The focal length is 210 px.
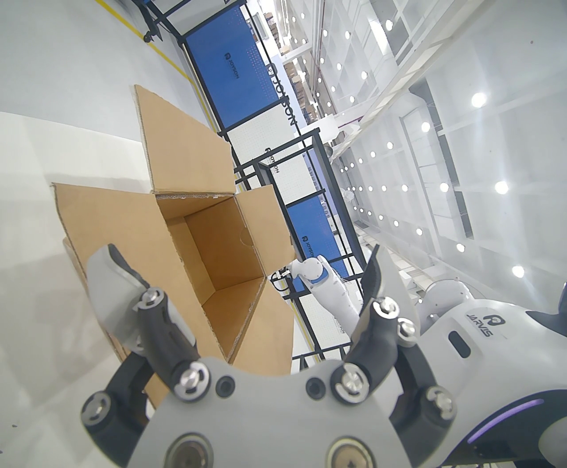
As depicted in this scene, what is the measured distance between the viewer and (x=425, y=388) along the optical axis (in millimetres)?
65

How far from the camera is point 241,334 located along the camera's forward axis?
312 millimetres

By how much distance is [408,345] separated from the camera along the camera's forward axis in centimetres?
7.6

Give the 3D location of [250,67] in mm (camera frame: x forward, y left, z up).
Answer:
(2827, 277, 2350)

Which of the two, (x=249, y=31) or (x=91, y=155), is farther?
(x=249, y=31)

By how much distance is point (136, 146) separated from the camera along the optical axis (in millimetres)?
477

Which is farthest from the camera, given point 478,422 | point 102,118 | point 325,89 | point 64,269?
point 325,89

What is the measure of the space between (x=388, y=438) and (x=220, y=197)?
0.48 m

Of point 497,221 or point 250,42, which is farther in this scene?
point 497,221

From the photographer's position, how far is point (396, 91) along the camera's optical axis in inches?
173.28

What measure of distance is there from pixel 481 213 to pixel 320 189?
3.63m

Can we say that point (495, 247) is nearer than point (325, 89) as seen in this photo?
Yes

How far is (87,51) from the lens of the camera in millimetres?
1244

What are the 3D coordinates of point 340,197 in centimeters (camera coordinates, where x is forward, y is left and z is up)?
(108.3, -35.5, 20.7)

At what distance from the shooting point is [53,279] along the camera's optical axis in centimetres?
24.0

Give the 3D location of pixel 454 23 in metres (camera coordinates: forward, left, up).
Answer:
(2.856, -2.859, 3.348)

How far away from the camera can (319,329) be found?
139.24 inches

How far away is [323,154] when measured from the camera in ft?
3.44

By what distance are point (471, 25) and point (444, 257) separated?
4.66 m

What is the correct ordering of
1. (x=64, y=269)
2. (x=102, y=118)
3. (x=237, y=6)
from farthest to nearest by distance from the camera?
(x=237, y=6) → (x=102, y=118) → (x=64, y=269)

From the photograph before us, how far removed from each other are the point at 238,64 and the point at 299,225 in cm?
242.6

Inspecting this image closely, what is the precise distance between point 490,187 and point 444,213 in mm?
1157

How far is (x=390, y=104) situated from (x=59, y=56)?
599.4cm
